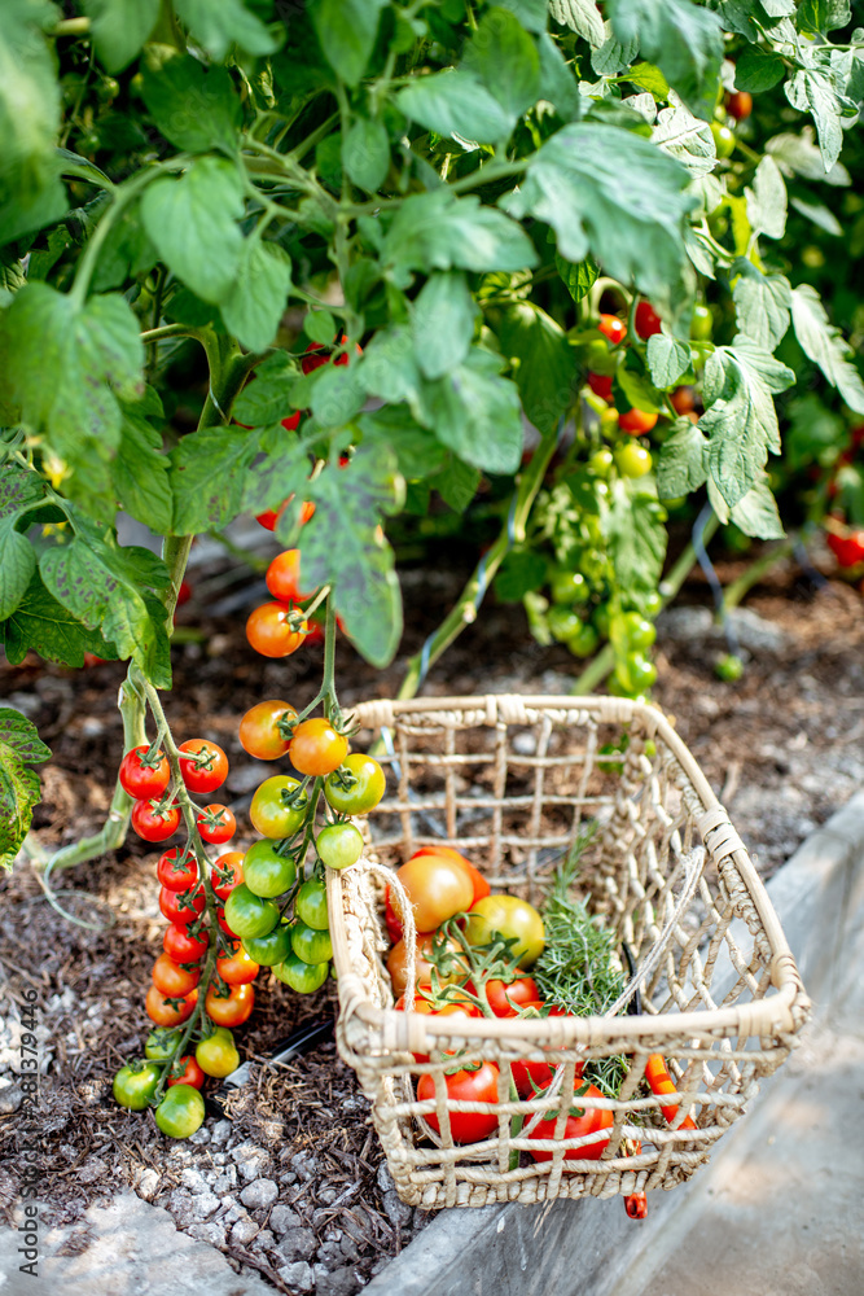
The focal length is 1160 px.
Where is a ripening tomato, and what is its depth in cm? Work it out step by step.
Position in the image: (465, 1094)
Edge pixels: (457, 1071), (476, 1142)
Size in the image = sqrt((476 - 457)**2 + (1142 - 1071)**2) = 73 px
Actual size ~ 4.8 cm
Distance from the camera = focal length * actual size / size in the image = 1160 * 4.8 / 73 = 76.3 cm
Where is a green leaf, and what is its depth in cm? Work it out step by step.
Position in the image: (358, 548)
Edge pixels: (355, 452), (373, 665)
Size in the image = sqrt((373 - 355)**2 + (665 - 452)**2) = 214 px
Actual size ~ 10.7 cm
Distance from the camera = focal length * actual size / size in the image = 1160 * 10.7 / 214 = 58.0 cm
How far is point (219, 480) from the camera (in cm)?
68.5
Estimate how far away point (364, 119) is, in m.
0.607
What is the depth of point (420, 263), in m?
0.591
